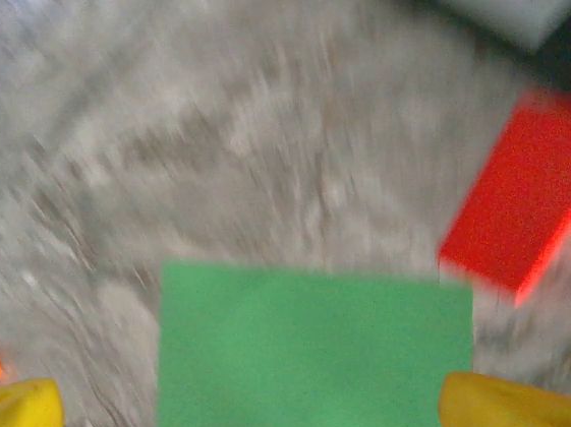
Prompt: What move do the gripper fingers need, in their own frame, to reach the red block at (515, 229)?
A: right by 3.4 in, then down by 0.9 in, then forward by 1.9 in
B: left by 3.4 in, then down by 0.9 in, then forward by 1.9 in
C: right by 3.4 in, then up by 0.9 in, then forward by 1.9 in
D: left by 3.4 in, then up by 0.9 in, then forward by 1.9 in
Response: C

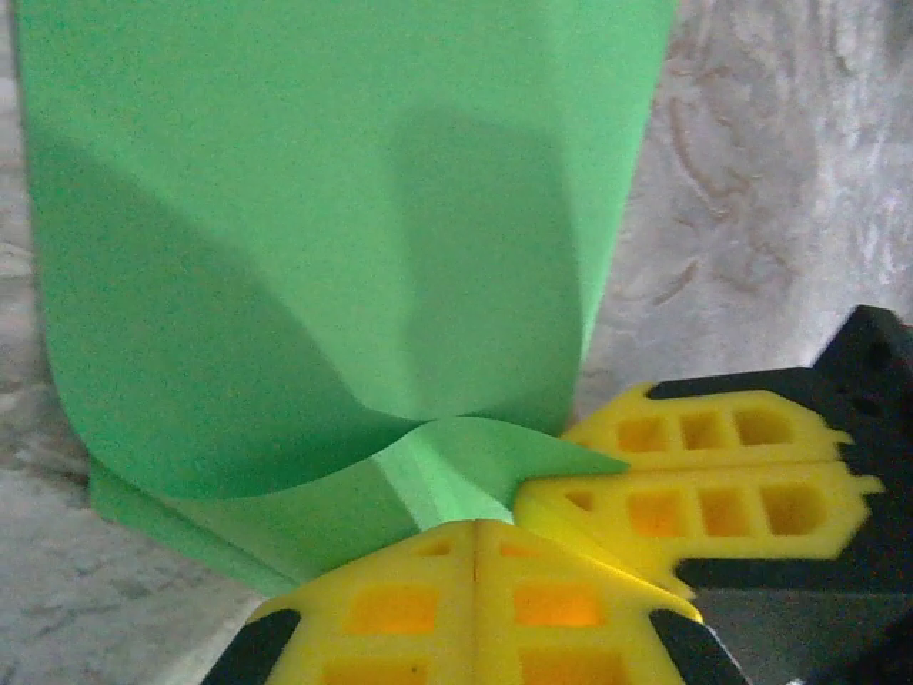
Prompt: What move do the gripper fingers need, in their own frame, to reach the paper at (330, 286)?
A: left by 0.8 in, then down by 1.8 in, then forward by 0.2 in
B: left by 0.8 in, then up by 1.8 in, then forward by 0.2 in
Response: B

